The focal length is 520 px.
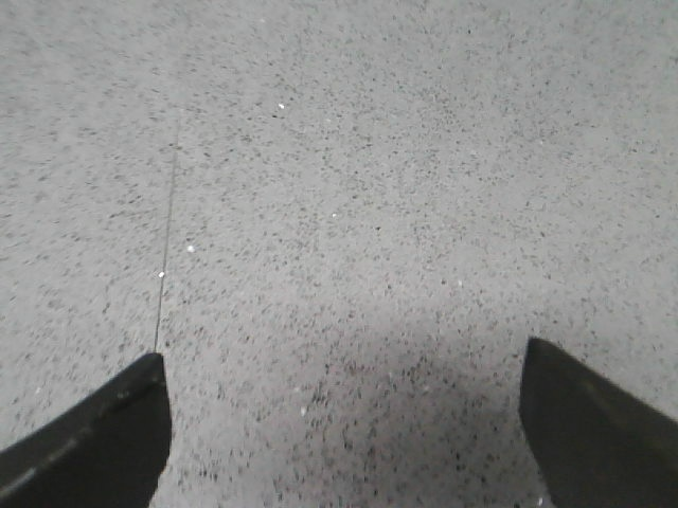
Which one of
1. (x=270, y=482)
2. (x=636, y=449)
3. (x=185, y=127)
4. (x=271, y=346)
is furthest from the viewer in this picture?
(x=185, y=127)

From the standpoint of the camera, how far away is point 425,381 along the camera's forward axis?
0.880 feet

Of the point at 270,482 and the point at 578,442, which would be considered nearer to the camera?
the point at 578,442

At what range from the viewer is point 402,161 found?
1.062ft

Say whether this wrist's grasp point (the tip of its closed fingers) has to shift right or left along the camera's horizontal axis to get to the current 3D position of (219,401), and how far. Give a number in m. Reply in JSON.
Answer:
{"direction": "left", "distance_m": 0.061}

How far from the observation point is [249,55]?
0.356 m

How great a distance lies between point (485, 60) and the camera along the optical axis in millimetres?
359

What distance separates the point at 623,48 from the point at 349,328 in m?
0.280

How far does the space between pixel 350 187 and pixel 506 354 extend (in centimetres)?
12.9

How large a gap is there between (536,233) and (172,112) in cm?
23.6

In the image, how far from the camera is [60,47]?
35.4 cm

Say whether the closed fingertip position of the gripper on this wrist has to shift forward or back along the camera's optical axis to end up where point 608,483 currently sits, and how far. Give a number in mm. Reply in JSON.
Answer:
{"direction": "back", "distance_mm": 34}

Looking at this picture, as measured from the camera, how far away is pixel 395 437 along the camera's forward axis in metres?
0.257

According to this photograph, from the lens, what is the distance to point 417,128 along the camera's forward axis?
334 mm

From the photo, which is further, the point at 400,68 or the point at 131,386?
the point at 400,68

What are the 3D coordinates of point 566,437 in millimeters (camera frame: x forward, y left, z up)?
(96, -42, -36)

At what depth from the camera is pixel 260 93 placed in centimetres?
34.3

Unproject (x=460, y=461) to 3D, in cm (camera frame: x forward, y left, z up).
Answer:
(25.3, -6.0, -10.6)

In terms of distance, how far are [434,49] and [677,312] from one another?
22.2 cm

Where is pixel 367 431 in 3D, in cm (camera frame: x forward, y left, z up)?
(25.8, -1.5, -9.3)

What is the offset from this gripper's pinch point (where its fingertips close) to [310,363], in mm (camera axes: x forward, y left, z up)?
(154, 16, -31)

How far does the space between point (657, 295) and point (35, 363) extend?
0.333 m

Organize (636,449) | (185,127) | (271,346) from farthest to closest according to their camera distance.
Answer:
1. (185,127)
2. (271,346)
3. (636,449)

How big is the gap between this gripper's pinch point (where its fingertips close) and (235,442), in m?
0.161

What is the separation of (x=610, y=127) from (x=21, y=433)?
14.86 inches

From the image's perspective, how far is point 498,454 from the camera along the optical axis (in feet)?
0.836

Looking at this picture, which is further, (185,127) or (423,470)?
(185,127)
